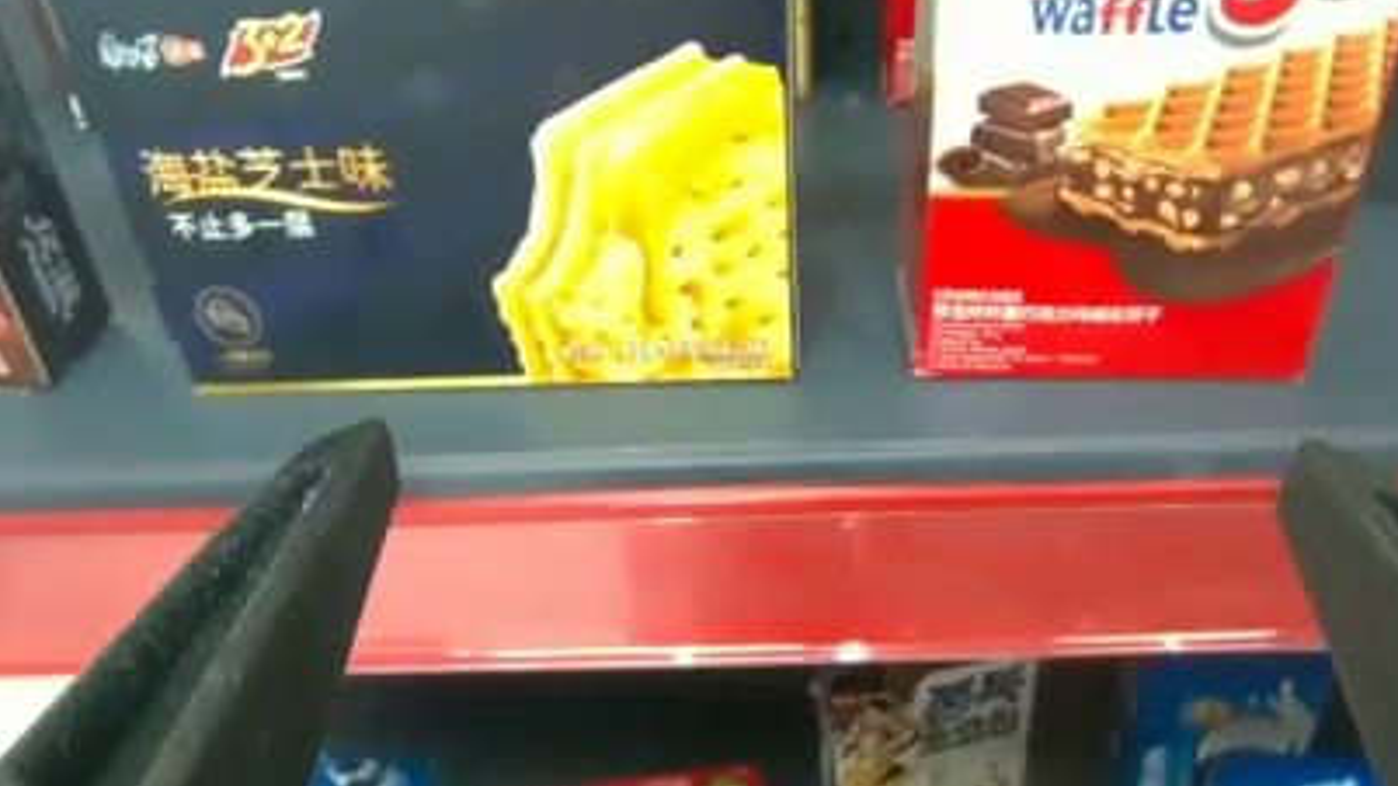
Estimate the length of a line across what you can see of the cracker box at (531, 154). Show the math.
True size: about 15.8 cm
Endpoints: (122, 181), (795, 137)
Apparent size = sqrt((795 - 122)^2 + (181 - 137)^2) = 674 px
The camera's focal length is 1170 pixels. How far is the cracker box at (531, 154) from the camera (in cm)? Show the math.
Distance from the camera = focal length * true size / apparent size = 1170 * 15.8 / 674 = 27.4 cm
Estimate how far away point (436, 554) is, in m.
0.269
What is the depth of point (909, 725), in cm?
59.7
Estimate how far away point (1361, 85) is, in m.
0.249
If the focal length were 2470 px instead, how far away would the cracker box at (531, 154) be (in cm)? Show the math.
Distance from the camera = focal length * true size / apparent size = 2470 * 15.8 / 674 = 57.9 cm
